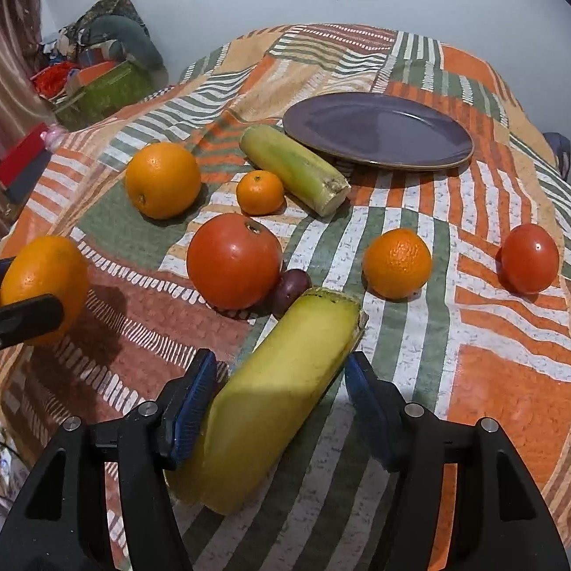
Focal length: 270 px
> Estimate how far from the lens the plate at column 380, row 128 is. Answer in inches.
8.8 in
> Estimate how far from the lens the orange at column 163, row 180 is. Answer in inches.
7.0 in
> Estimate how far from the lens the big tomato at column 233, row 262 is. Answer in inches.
4.8 in
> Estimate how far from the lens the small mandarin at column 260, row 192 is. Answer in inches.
6.9 in
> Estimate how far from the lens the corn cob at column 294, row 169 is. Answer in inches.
6.9 in
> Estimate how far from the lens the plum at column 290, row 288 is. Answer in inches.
5.3 in
